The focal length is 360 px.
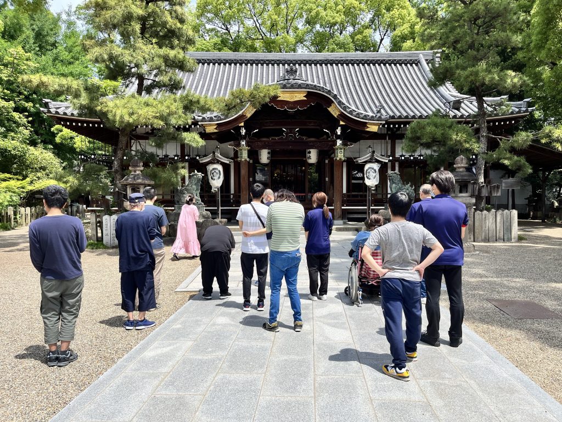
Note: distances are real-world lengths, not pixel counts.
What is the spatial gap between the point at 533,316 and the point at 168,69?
10.6 meters

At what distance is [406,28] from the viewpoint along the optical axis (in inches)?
969

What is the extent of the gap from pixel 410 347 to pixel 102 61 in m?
10.3

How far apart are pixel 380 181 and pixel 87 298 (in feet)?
41.6

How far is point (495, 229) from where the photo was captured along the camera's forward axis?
11.3 metres

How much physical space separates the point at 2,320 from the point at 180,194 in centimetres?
725

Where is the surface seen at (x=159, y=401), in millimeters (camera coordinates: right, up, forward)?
(-910, -1427, 2684)

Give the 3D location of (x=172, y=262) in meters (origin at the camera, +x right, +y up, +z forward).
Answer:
(-2.57, -1.23, 8.52)

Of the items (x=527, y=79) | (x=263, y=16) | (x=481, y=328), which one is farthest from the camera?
(x=263, y=16)

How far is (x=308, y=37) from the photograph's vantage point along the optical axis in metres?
26.5

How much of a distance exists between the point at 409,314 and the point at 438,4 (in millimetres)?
23673

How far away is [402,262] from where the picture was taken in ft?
9.77

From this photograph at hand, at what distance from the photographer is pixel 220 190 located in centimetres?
1580

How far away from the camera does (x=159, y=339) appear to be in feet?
12.7

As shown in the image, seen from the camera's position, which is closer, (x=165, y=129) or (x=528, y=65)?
(x=165, y=129)

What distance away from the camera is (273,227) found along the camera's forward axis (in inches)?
160

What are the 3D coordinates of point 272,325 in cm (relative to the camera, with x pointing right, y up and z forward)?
(-10, -130, 408)

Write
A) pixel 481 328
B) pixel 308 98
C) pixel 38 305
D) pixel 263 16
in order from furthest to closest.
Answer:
pixel 263 16, pixel 308 98, pixel 38 305, pixel 481 328

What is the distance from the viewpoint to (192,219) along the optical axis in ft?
27.5

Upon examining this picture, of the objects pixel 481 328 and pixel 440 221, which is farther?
pixel 481 328

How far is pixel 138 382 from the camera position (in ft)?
9.71

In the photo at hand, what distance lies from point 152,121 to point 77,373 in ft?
24.0

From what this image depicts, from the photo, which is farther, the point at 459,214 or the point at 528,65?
the point at 528,65
